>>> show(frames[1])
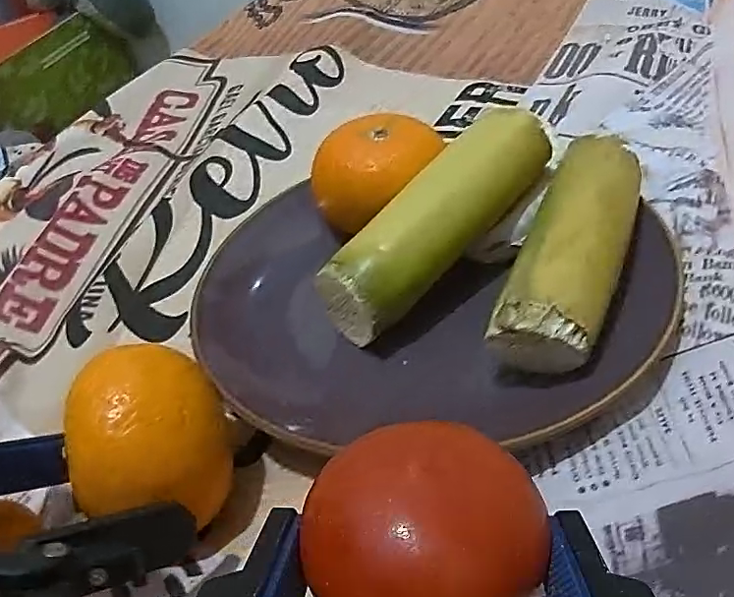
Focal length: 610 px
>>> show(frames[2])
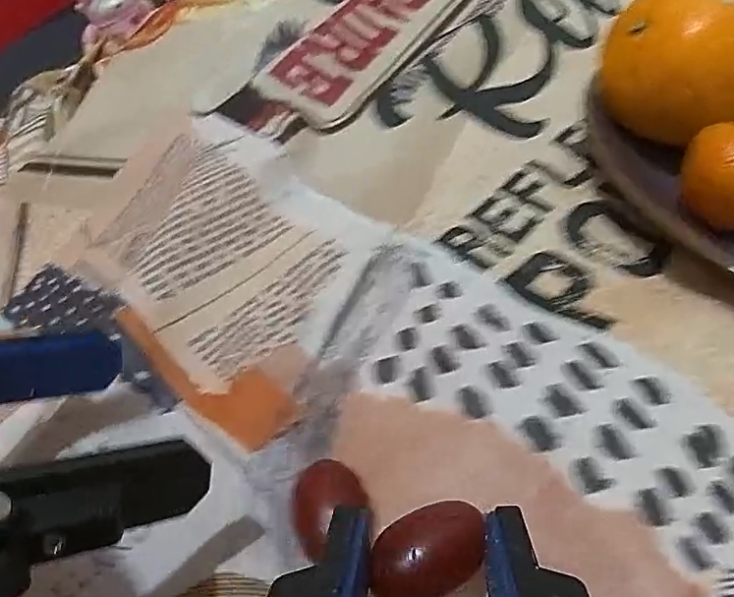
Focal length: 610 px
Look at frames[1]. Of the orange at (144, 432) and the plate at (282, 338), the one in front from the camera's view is the orange.
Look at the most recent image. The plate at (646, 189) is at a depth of 19 centimetres.
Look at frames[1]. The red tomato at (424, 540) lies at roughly 9 centimetres from the camera.
